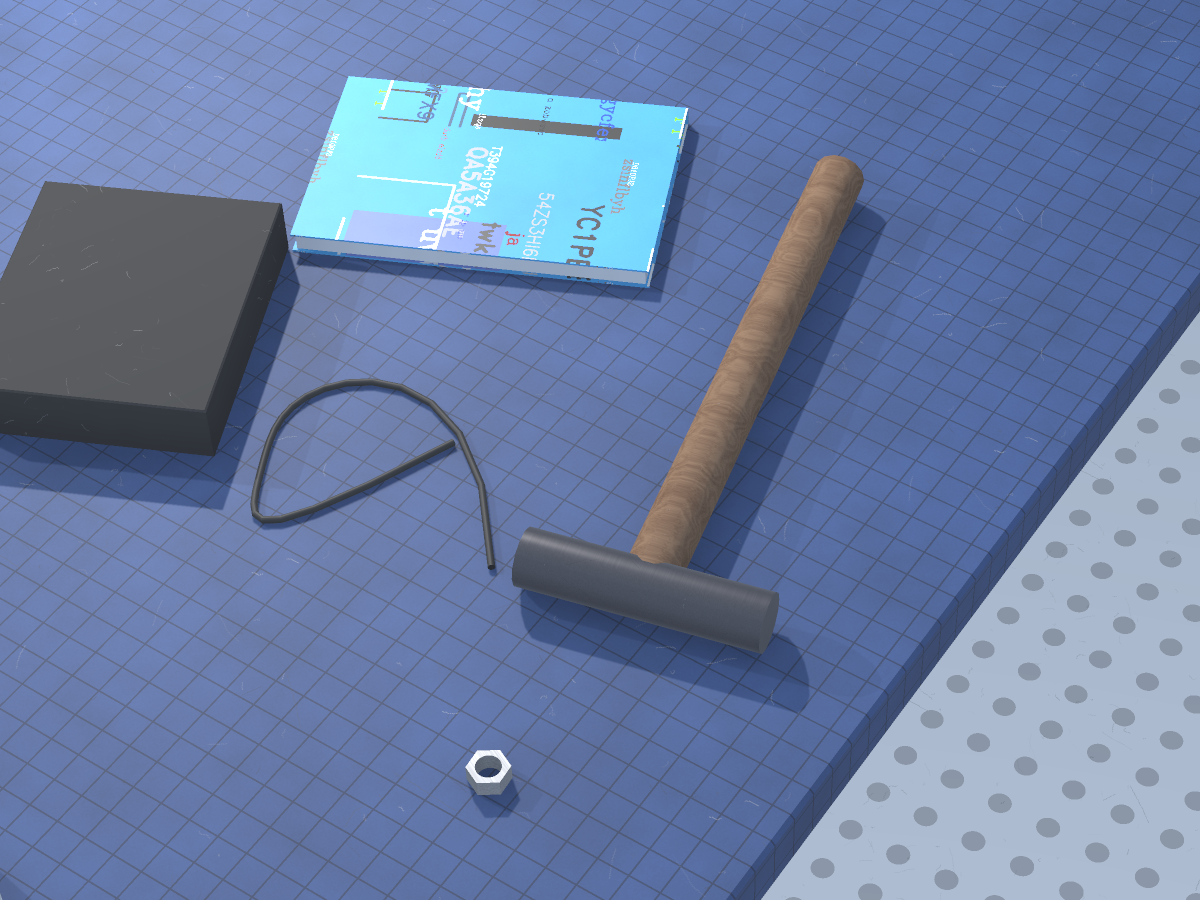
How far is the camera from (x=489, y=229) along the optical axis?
132.2 centimetres

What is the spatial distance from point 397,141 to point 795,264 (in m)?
0.220

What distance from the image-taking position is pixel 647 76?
141.2 cm

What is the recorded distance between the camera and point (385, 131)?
1.373 m

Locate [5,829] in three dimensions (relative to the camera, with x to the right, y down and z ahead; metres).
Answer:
(-0.238, 0.152, 1.110)

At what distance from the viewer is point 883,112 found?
4.552 ft

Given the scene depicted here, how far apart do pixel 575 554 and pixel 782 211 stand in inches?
10.15

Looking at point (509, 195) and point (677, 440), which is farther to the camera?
point (509, 195)

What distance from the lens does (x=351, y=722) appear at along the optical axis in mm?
1141

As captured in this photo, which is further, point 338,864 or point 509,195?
point 509,195

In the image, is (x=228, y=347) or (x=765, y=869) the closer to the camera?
(x=765, y=869)

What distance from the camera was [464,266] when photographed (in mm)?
1320

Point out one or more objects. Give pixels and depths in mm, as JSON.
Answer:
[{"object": "box", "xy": [134, 315], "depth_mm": 1263}, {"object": "book", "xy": [494, 181], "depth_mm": 1345}]

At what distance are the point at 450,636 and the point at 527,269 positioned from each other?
0.726 feet

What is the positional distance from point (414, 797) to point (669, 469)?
8.03 inches

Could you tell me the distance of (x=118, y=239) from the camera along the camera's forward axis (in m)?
1.298

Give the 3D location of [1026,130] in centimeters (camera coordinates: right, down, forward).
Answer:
(21.1, -15.8, 137.5)

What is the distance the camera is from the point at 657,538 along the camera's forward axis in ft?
3.836
